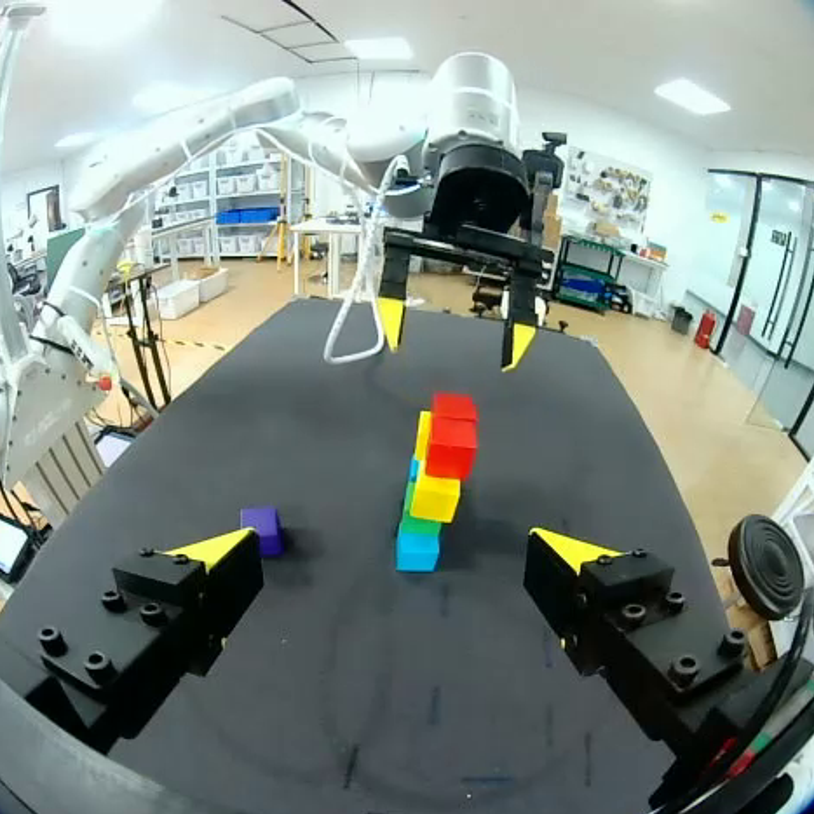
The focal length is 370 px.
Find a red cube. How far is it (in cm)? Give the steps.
Pixel: (452, 448)
Endpoints: (447, 476), (456, 420)
Span in the image = √((456 − 447)² + (476 − 420)²) = 57 px
Actual span ≈ 3.9 cm
Depth = focal length × actual span / span in the image = 370 × 3.9 / 57 = 25.3 cm
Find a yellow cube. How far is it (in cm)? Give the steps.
Pixel: (436, 497)
Endpoints: (416, 488), (458, 496)
Span in the image = √((458 − 416)² + (496 − 488)²) = 43 px
Actual span ≈ 2.9 cm
Depth = focal length × actual span / span in the image = 370 × 2.9 / 43 = 25.0 cm
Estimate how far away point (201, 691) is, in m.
0.166
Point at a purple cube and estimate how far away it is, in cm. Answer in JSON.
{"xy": [253, 518], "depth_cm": 27.1}
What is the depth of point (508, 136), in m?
0.268
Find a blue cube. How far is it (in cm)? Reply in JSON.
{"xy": [417, 549], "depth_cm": 26.7}
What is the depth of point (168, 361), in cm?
198.7
